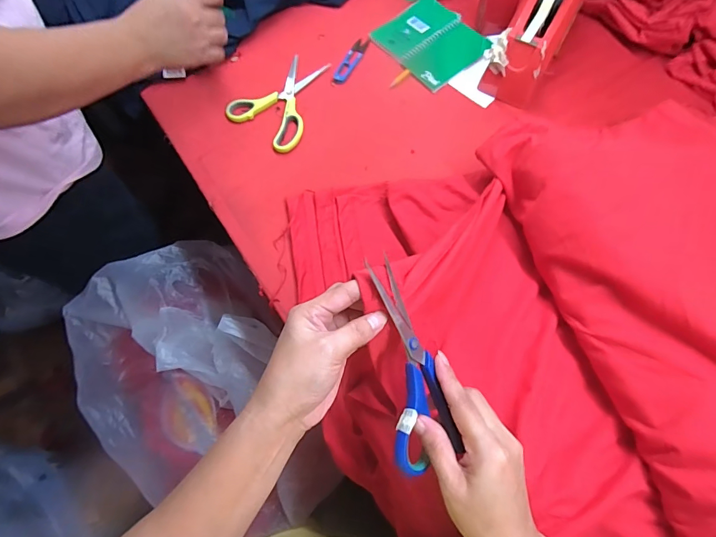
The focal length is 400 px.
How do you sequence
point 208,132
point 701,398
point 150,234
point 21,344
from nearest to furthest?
point 701,398 → point 208,132 → point 150,234 → point 21,344

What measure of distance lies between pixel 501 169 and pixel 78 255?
2.274 ft

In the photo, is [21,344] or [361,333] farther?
[21,344]

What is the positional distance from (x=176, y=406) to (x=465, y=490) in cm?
66.5

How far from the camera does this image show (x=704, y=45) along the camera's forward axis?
0.567 meters

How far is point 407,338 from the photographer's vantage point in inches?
12.58

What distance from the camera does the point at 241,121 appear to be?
23.20 inches

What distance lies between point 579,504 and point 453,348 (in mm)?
178

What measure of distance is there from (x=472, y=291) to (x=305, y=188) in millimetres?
257

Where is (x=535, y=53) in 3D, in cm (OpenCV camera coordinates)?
(23.4, -28.2, 52.3)

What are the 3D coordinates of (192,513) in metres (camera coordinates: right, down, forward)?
(-0.112, 0.166, 0.269)

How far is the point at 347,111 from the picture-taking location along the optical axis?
0.592 m

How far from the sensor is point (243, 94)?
0.613m

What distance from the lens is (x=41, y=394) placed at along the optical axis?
1246 mm

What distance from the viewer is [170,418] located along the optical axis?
773mm

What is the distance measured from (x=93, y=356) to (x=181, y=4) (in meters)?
0.595

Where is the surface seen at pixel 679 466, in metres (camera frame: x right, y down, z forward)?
(0.283, 0.174, 0.351)

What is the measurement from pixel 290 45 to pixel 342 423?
0.573 m

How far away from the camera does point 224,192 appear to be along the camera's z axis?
1.797 feet

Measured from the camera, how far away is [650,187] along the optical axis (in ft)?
1.267

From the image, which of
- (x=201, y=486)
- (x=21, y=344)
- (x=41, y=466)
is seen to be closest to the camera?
(x=201, y=486)

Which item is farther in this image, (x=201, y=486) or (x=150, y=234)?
(x=150, y=234)

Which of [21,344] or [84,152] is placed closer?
[84,152]
